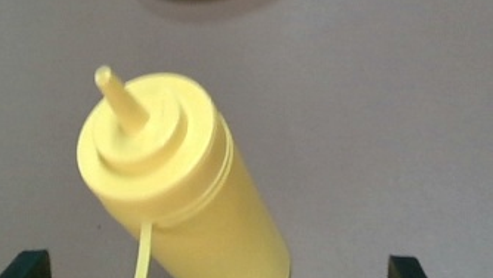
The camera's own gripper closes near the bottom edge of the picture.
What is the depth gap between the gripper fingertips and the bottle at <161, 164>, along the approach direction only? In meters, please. 0.059
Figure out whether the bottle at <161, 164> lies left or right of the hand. left
